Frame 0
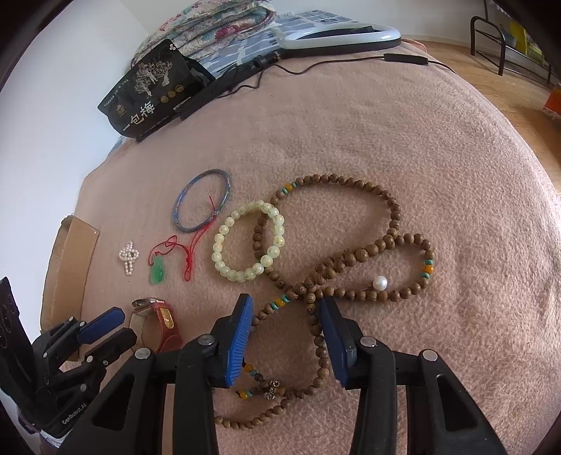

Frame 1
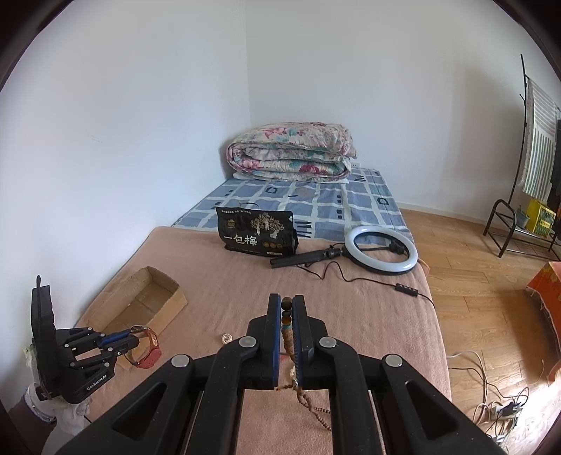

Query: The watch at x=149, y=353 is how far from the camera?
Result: approximately 0.203 m
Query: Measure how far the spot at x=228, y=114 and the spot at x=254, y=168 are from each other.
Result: approximately 0.427 m
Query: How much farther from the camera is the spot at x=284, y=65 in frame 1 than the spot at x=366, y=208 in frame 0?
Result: 1.049 m
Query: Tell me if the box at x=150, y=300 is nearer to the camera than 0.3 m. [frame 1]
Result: no
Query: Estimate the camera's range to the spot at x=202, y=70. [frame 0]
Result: approximately 0.284 m
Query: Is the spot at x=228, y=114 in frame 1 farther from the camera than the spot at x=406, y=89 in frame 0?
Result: yes
